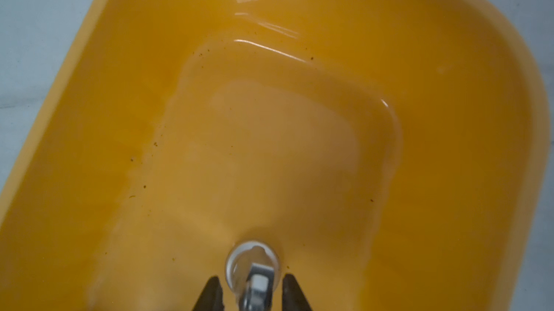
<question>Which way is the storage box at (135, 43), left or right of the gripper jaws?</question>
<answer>left</answer>
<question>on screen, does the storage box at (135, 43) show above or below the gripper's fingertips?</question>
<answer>above</answer>
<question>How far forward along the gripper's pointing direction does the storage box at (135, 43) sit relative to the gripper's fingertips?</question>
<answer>0.058 meters</answer>
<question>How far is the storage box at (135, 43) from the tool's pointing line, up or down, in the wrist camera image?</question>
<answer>0.078 meters up</answer>
